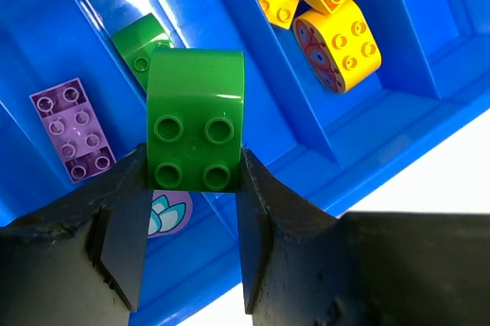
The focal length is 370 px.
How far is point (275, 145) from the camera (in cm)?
28.2
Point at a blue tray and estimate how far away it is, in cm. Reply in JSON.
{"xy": [31, 26], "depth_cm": 22.9}
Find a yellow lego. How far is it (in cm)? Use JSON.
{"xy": [338, 43], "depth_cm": 24.0}
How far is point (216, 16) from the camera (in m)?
0.255
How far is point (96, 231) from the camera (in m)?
0.075
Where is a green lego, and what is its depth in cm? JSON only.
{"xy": [195, 85], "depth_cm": 12.1}
